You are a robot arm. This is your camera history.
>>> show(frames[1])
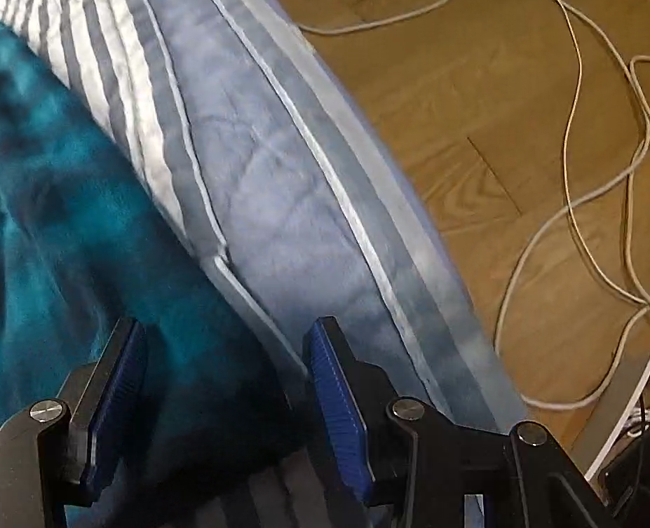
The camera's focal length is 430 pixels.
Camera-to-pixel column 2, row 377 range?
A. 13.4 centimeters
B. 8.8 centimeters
A

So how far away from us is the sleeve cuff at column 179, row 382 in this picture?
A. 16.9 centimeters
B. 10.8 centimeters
B

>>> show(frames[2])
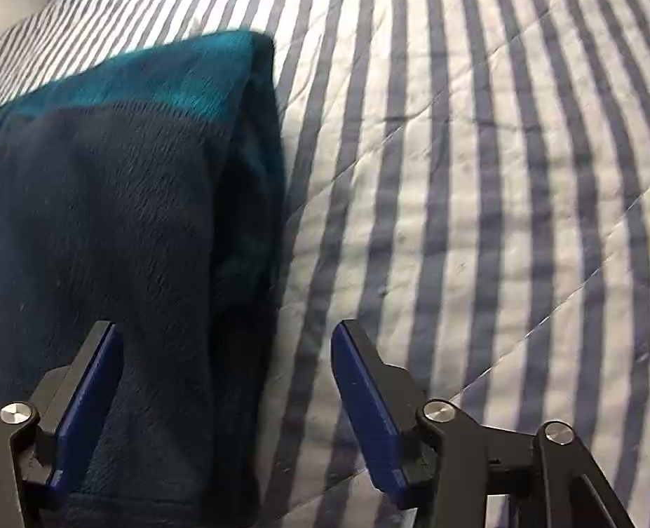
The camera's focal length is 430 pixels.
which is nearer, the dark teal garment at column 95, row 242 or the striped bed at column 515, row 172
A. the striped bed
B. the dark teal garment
B

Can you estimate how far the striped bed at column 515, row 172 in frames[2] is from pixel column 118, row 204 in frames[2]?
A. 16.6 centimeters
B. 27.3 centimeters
A

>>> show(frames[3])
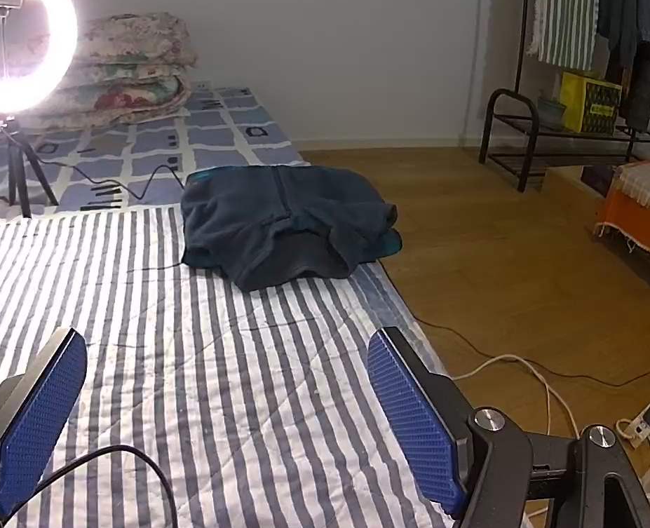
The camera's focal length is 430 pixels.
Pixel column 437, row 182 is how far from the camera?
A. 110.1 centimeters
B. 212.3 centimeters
B

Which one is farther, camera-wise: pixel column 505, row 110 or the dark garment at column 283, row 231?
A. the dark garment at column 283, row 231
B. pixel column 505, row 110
B

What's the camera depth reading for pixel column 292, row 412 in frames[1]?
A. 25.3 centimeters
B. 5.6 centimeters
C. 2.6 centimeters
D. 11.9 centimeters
D

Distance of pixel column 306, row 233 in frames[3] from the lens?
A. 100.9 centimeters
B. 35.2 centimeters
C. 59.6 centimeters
C

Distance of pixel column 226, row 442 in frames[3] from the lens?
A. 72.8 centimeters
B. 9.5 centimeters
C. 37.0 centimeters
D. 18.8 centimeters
C

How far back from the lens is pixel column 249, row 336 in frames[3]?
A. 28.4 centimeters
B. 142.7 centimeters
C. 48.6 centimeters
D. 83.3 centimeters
C

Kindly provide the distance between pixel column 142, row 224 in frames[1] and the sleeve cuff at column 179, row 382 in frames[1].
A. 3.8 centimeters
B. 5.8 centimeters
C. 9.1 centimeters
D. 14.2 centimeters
B

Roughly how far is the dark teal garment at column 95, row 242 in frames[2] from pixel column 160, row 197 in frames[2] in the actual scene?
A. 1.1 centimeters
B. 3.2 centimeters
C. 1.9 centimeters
B

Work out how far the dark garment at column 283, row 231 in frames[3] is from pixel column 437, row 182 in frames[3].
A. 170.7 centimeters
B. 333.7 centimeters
A

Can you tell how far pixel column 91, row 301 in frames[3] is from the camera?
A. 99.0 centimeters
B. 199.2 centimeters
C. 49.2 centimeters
C

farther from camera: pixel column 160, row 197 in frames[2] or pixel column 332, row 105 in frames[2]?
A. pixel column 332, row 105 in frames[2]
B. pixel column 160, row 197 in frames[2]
A

